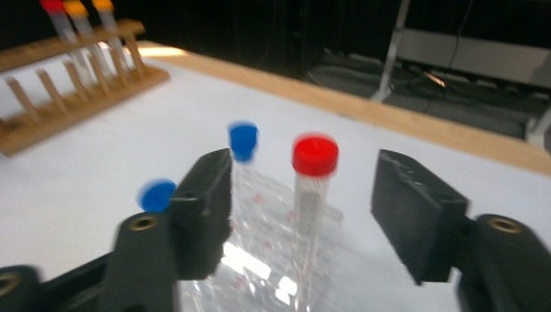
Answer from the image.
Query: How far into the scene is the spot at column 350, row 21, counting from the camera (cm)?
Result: 197.3
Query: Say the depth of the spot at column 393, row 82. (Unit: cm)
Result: 180.2
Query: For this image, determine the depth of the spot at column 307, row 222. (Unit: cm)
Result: 15.1
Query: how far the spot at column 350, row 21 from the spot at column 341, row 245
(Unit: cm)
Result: 207.6
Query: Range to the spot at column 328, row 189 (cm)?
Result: 28.0
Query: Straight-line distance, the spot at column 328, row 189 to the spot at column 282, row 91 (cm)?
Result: 24.7
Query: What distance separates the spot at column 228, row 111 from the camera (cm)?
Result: 39.3
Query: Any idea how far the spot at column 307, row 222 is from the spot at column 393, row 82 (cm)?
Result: 188.1
